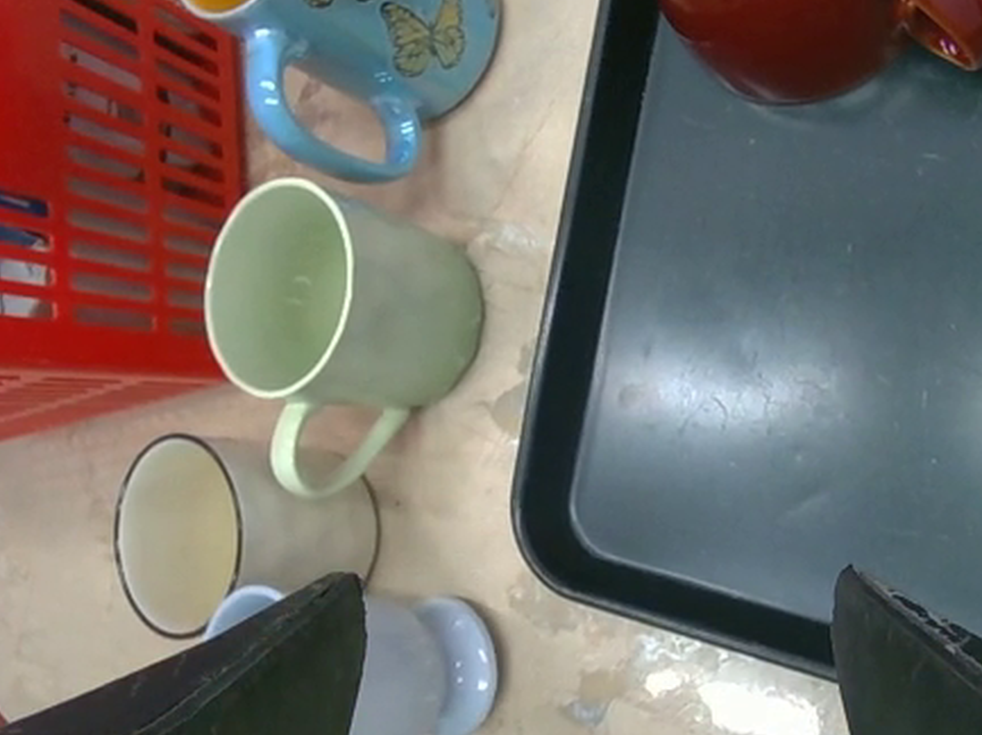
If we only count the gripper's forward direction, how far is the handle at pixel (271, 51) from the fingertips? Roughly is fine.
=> 26 centimeters
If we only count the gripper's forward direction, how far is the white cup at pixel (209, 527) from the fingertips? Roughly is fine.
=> 18 centimeters
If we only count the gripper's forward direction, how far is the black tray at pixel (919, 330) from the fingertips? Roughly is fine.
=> 16 centimeters
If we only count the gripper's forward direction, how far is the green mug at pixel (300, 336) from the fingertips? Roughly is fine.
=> 23 centimeters
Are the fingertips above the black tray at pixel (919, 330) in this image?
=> no
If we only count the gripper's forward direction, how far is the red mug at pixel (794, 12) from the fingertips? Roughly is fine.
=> 23 centimeters
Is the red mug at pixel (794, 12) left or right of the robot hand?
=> right
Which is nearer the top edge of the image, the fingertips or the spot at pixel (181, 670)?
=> the fingertips
